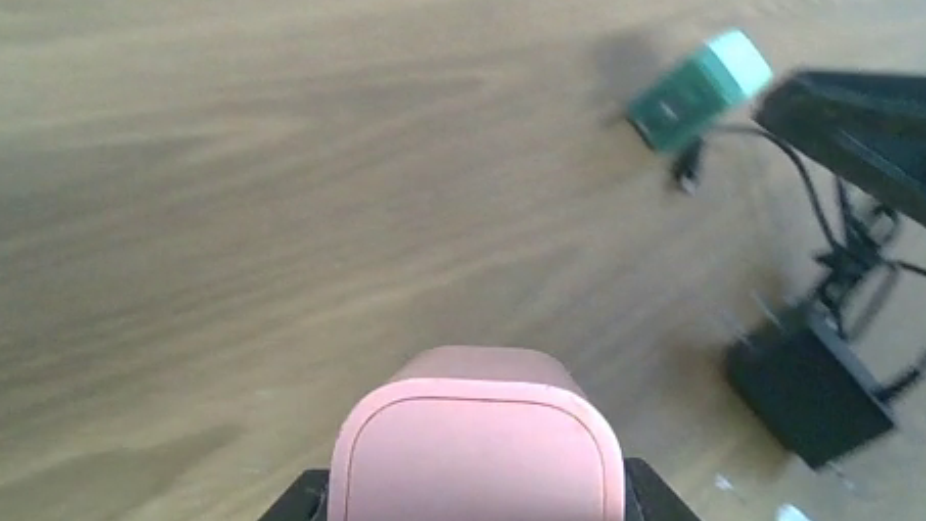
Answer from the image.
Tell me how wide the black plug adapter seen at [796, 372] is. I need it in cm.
around 5.1 cm
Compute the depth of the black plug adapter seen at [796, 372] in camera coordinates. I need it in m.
around 0.276 m
